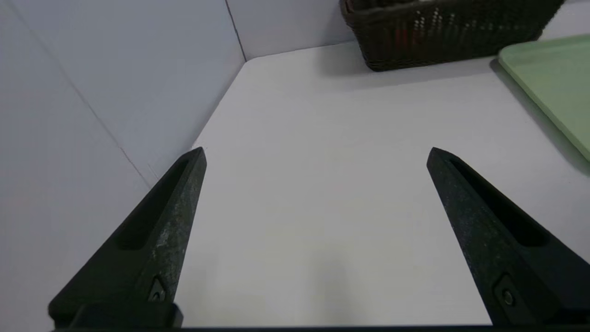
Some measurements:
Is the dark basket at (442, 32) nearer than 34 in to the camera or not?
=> yes
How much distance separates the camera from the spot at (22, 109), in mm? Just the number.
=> 232
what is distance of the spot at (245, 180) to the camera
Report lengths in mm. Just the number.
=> 341
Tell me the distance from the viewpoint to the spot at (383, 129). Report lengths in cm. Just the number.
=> 35.2
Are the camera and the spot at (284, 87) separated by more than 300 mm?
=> yes
